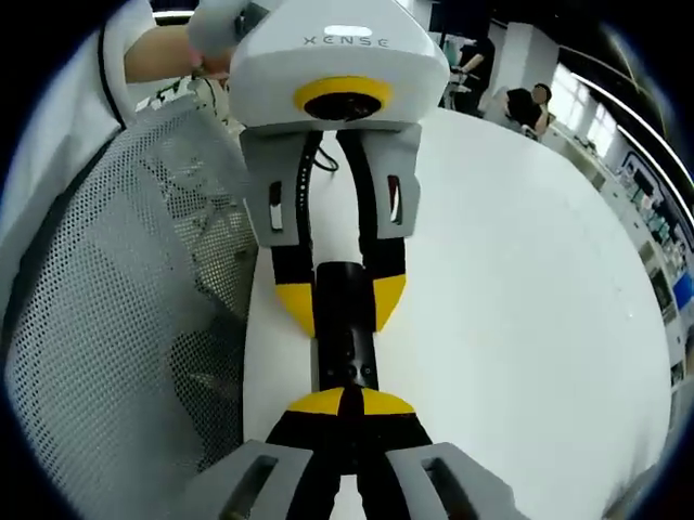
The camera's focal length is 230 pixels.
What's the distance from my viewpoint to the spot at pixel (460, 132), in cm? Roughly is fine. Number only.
41
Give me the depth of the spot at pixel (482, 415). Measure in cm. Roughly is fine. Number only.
13
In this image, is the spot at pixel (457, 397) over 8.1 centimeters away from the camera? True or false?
True
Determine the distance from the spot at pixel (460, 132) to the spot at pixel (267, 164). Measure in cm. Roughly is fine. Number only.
52
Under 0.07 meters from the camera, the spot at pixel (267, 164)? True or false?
False
